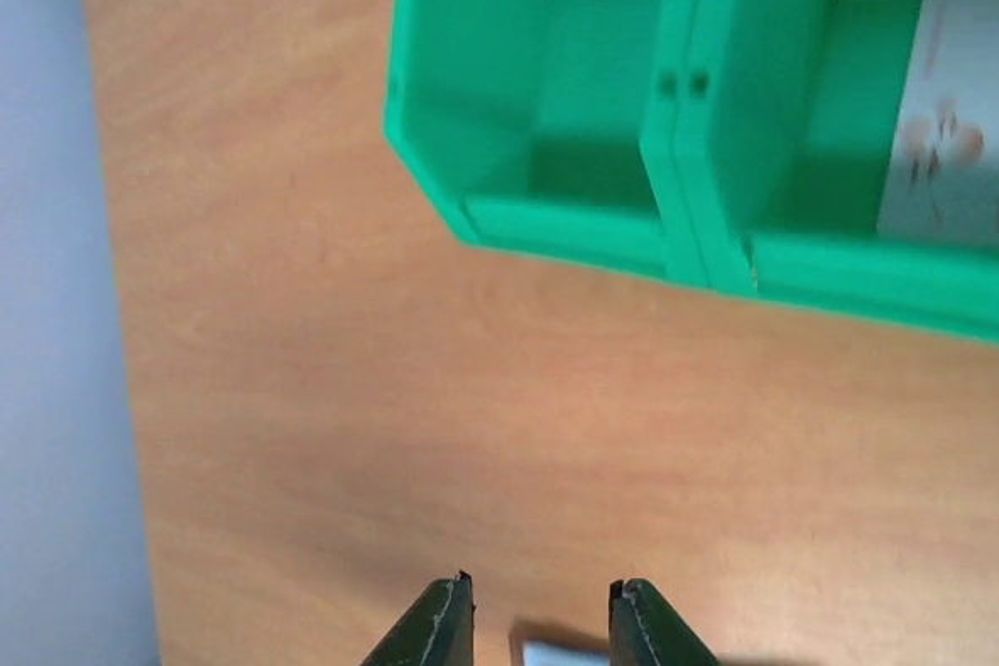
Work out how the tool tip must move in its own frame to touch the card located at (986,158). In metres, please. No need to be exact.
You'd move 0.13 metres to the right, 0.05 metres up and 0.14 metres forward.

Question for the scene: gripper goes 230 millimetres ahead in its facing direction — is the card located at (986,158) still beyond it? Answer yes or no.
No

